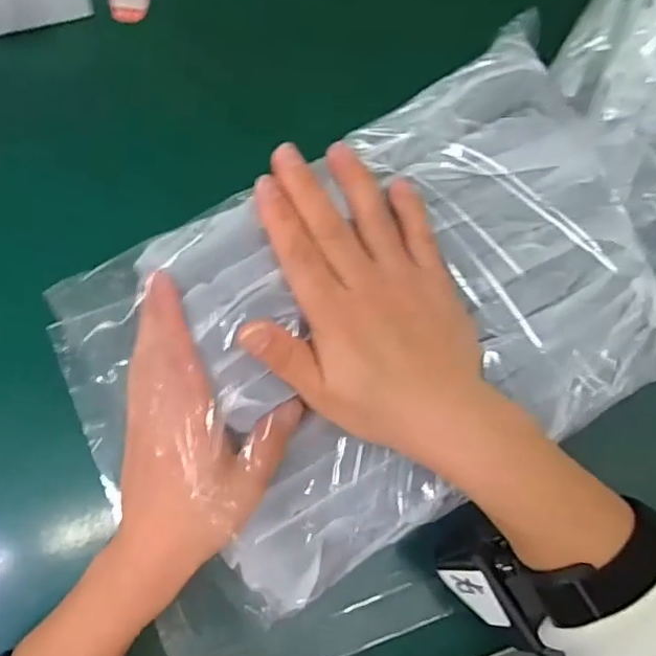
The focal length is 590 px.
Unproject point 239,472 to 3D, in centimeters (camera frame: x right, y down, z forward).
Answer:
(-4.7, 7.5, 29.2)

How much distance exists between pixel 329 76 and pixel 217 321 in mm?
218

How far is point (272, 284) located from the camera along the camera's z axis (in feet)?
1.03

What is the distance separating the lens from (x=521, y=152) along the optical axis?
1.190ft

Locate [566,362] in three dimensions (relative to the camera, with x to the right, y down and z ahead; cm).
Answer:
(11.9, 2.3, 35.0)

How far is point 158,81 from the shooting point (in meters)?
0.42

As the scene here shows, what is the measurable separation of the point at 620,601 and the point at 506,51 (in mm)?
290

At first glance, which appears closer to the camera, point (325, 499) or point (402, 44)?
point (325, 499)

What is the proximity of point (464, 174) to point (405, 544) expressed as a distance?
219mm

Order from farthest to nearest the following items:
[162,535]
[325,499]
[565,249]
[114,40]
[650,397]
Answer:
[650,397] → [114,40] → [565,249] → [325,499] → [162,535]

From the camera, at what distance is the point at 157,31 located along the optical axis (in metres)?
0.41

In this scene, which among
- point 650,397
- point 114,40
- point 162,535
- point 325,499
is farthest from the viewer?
point 650,397

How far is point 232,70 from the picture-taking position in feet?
1.41

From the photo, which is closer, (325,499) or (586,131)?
(325,499)

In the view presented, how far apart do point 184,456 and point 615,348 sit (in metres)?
0.23

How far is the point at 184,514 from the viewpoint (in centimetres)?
27.7

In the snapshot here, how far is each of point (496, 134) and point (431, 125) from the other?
0.111 feet

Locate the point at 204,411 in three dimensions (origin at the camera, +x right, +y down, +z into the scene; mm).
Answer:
(-66, 44, 296)

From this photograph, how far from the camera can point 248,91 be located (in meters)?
0.43

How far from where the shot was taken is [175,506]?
277 millimetres

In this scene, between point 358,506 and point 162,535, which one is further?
point 358,506

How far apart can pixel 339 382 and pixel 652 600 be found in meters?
0.16

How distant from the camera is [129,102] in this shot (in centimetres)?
42.2
